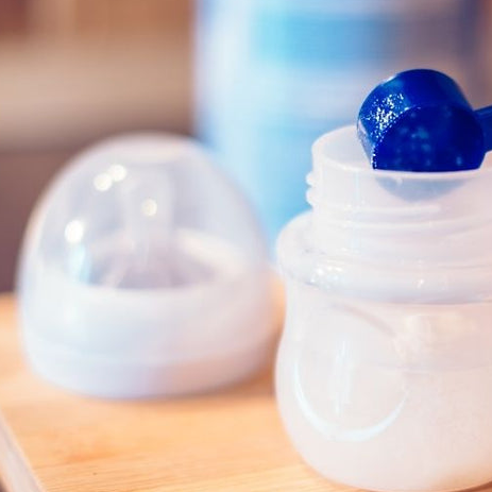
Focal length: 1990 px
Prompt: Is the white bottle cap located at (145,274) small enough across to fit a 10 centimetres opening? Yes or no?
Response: Yes.

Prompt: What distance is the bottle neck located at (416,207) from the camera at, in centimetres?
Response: 45.0 centimetres.

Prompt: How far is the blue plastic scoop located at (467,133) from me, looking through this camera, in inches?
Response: 17.9 inches.

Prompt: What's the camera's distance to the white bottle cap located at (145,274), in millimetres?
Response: 516 millimetres.

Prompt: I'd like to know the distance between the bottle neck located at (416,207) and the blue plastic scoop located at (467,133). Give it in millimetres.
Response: 21 millimetres.

